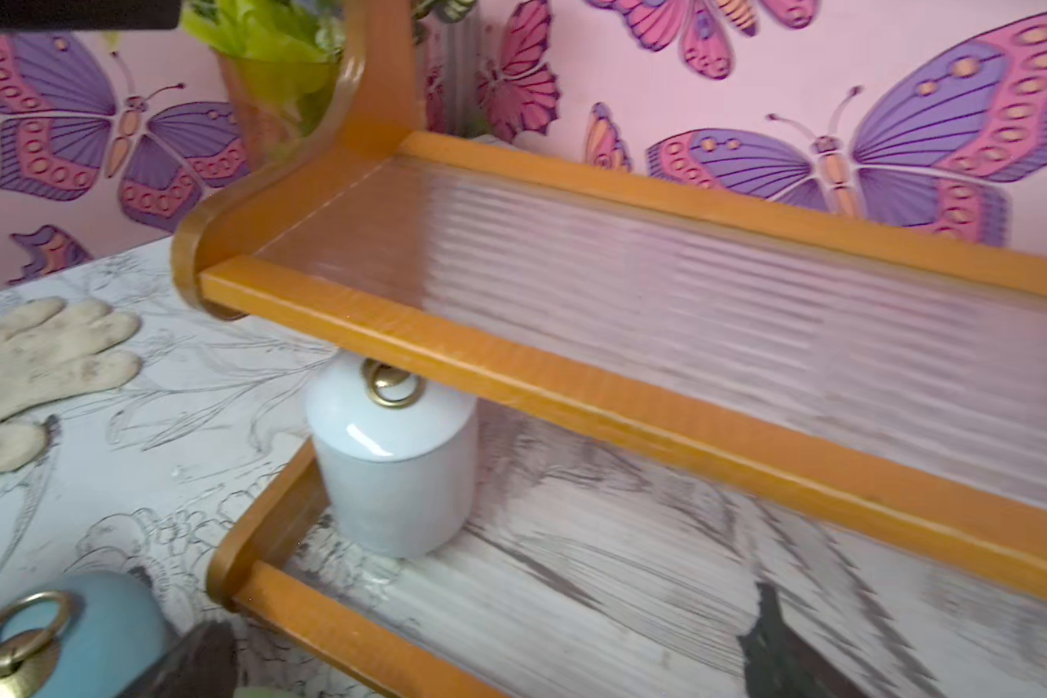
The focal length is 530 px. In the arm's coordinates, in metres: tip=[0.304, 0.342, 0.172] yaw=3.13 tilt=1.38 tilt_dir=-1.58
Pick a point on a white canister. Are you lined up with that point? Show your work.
White canister: pixel (390, 425)
Where the gripper would land if lowered straight down: below the picture
Error right in the picture ≈ -0.038 m
Error up in the picture ≈ 0.104 m
Picture right, in the arm's axes = (cos(yaw), sin(yaw)) = (cos(3.13), sin(3.13)) = (-1.000, 0.012)
Picture up, in the arm's axes = (-sin(yaw), cos(yaw)) = (-0.012, -1.000)
Move = error right × picture right + error up × picture up = -0.038 × (-1.000, 0.012) + 0.104 × (-0.012, -1.000) = (0.037, -0.104) m
Goal = tip + move = (0.304, 0.342) + (0.037, -0.104) = (0.341, 0.238) m
Distance to move = √(0.037² + (-0.104)²) = 0.110 m
Lined up (within 0.02 m)? 0.110 ≥ 0.02, so no
